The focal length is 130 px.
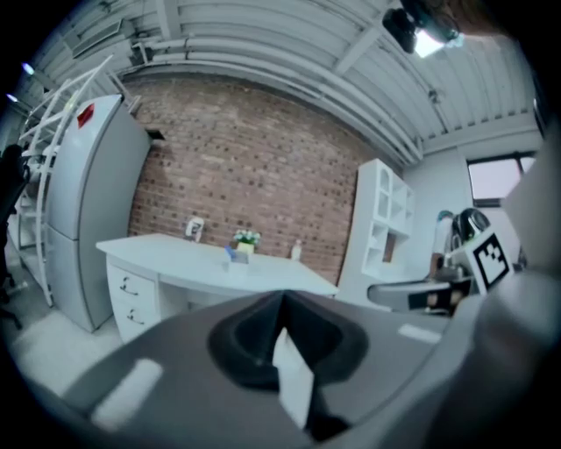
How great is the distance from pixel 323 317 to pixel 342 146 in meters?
1.739

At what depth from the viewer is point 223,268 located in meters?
0.590

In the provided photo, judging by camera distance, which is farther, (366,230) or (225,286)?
(366,230)

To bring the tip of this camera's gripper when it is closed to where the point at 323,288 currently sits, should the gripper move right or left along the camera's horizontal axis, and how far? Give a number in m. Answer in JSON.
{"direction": "right", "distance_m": 0.200}

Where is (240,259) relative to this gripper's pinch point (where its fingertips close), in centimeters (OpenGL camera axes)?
(-20.3, -11.3, -49.8)

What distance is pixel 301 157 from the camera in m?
1.174

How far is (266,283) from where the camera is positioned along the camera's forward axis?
55.0 cm

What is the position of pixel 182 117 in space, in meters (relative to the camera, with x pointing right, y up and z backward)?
(-0.891, 0.968, -0.830)

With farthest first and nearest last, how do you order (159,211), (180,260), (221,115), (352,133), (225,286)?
(352,133) > (221,115) > (159,211) > (180,260) > (225,286)

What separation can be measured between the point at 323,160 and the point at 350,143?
1.778 feet

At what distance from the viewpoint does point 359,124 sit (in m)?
1.297

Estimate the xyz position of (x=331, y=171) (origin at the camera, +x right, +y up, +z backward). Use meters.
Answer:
(0.530, 0.559, -1.283)

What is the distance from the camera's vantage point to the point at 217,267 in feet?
1.946

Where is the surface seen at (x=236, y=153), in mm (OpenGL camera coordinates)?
(-378, 595, -1001)

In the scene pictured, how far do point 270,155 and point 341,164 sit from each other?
802mm

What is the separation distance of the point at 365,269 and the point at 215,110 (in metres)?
2.076

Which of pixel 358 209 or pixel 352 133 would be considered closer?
pixel 358 209

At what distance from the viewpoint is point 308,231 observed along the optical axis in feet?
3.990

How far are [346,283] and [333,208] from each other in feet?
2.550

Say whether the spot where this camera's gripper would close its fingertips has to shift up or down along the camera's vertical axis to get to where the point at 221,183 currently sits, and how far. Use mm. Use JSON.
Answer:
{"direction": "up", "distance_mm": 381}

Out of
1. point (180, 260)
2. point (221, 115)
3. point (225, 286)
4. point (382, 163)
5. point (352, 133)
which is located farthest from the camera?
point (352, 133)

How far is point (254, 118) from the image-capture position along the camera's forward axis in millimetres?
1030

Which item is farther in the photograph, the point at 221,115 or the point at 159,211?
the point at 221,115

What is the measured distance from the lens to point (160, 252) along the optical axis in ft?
1.722

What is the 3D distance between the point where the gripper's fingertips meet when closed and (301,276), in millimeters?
669

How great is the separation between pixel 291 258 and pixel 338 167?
1.076m

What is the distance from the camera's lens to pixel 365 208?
1180 millimetres
